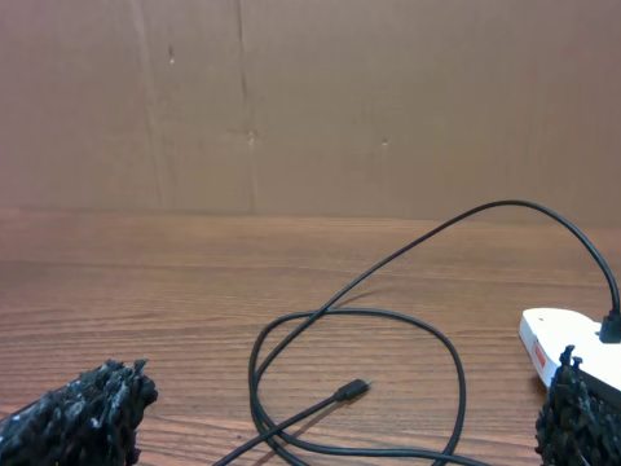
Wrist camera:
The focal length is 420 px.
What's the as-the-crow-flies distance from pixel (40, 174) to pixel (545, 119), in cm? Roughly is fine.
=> 75 cm
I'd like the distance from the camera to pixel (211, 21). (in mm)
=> 554 mm
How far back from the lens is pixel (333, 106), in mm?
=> 573 mm
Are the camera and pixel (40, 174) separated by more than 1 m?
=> no
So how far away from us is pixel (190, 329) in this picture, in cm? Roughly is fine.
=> 41 cm
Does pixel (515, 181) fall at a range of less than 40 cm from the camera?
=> no
